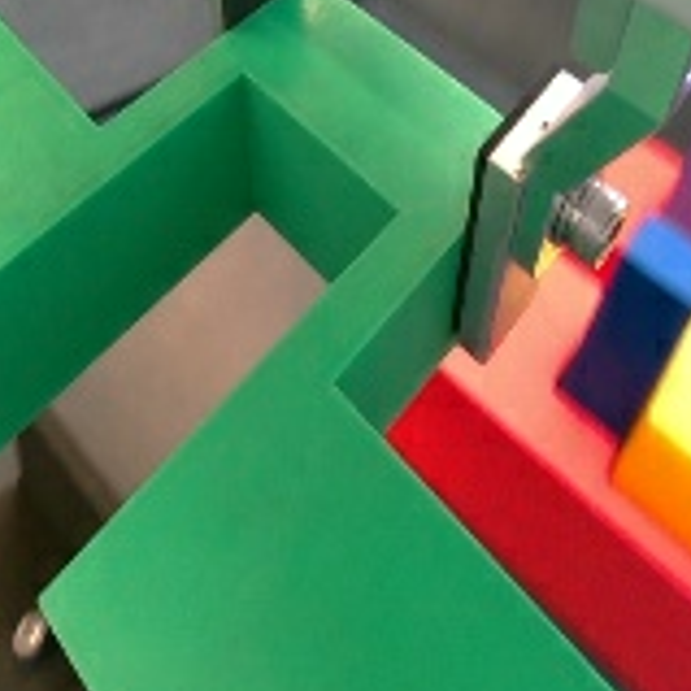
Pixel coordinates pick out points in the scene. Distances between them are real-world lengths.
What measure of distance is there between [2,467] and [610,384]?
24.3 centimetres

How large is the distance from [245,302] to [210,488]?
25.0 cm

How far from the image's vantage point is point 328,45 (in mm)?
151

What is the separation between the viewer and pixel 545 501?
265 millimetres

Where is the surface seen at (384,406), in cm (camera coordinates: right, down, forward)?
(0.7, 0.9, 13.1)

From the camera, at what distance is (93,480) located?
272 mm

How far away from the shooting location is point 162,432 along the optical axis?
0.966 ft

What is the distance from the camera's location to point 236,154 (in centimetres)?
15.5

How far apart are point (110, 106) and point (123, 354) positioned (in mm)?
152

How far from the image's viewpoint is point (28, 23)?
374 mm

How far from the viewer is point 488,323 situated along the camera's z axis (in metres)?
0.13

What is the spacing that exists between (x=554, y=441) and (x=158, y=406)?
0.552 ft

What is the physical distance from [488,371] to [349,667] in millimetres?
196

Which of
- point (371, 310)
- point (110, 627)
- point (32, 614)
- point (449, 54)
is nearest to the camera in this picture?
point (110, 627)

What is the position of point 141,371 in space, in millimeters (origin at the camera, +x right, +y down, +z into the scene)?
(-94, 9, 309)

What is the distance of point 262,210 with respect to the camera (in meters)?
0.17

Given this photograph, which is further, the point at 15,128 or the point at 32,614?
the point at 32,614

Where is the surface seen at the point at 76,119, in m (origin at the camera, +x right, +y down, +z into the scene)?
(-0.055, -0.035, 0.138)

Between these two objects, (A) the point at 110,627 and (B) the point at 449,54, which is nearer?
(A) the point at 110,627

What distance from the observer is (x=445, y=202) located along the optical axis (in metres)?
0.13

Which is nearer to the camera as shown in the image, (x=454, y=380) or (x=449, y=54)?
(x=454, y=380)

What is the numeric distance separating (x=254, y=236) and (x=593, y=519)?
0.691 ft

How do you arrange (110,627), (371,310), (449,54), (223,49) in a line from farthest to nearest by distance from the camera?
(449,54) > (223,49) > (371,310) > (110,627)
